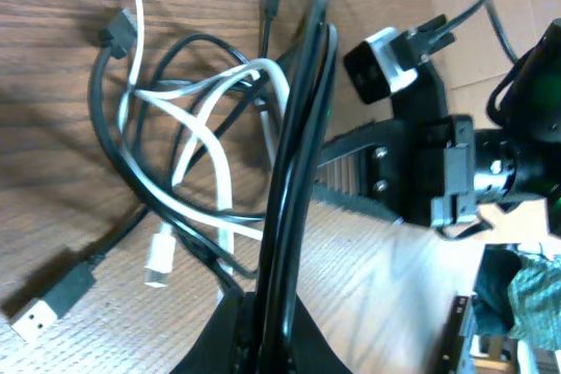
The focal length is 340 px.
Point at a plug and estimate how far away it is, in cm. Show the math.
Pixel: (50, 305)
Opposite edges: (44, 289), (64, 313)
Size in pixels = √((64 − 44)² + (313 − 289)²) = 31 px
True size ≈ 1.4 cm
Depth = focal length × true size ÷ size in pixels = 340 × 1.4 ÷ 31 = 15.4 cm
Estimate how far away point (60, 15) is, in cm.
16.4
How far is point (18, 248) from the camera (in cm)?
13.8
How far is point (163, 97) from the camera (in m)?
0.200
